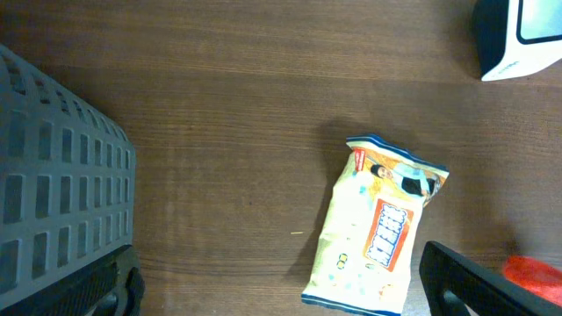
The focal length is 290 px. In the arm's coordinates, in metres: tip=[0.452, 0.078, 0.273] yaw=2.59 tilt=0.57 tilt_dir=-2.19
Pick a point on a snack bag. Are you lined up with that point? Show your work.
Snack bag: pixel (389, 183)
Going straight down, the gripper lands at: (272, 208)
Offset right in the picture ≈ 0.139 m
Offset up in the picture ≈ 0.032 m
Picture right, in the arm's axes = (cos(yaw), sin(yaw)) = (cos(2.59), sin(2.59)) = (-0.852, 0.524)
Picture up, in the arm's axes = (-sin(yaw), cos(yaw)) = (-0.524, -0.852)
Move = offset right × picture right + offset up × picture up = 0.139 × (-0.852, 0.524) + 0.032 × (-0.524, -0.852) = (-0.135, 0.046) m
Goal = tip + move = (0.452, 0.078) + (-0.135, 0.046) = (0.317, 0.124) m
Length of the move = √((-0.135)² + 0.046²) = 0.143 m
Lined up (within 0.02 m)? 0.143 ≥ 0.02, so no
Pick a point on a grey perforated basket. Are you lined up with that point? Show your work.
Grey perforated basket: pixel (68, 161)
Going straight down, the gripper lands at: (272, 208)
Offset right in the picture ≈ -0.148 m
Offset up in the picture ≈ 0.042 m
Picture right, in the arm's axes = (cos(yaw), sin(yaw)) = (cos(2.59), sin(2.59)) = (-0.852, 0.524)
Picture up, in the arm's axes = (-sin(yaw), cos(yaw)) = (-0.524, -0.852)
Move = offset right × picture right + offset up × picture up = -0.148 × (-0.852, 0.524) + 0.042 × (-0.524, -0.852) = (0.104, -0.113) m
Goal = tip + move = (0.452, 0.078) + (0.104, -0.113) = (0.556, -0.035) m
Length of the move = √(0.104² + (-0.113)²) = 0.154 m
Lined up (within 0.02 m)? 0.154 ≥ 0.02, so no
